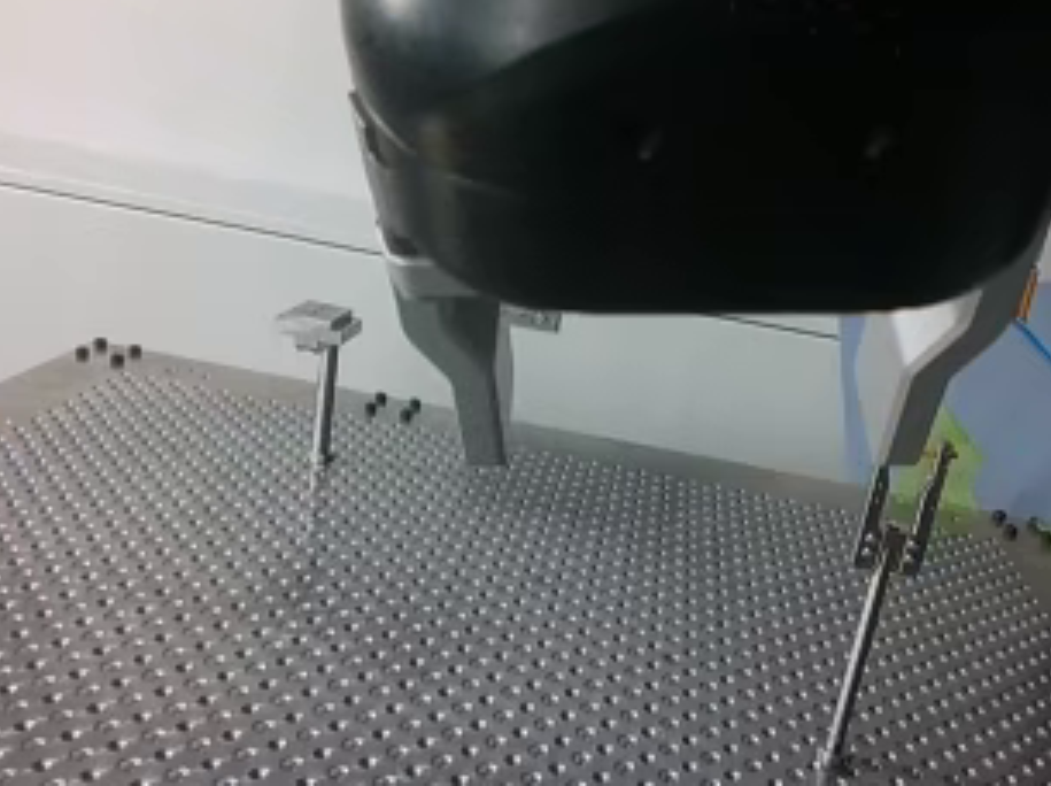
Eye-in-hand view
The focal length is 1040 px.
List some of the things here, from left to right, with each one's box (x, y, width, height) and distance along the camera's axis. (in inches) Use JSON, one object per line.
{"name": "metal post with clamp", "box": [276, 300, 86, 172], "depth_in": 26.3}
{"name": "metal post with clamp", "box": [817, 441, 141, 345], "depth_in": 18.6}

